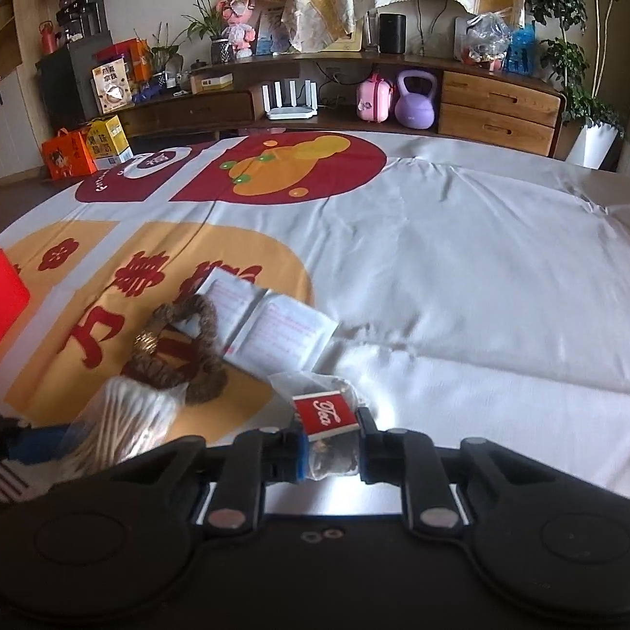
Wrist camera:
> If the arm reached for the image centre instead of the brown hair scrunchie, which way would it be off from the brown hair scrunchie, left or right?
Right
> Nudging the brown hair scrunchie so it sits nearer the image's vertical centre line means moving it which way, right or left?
Right
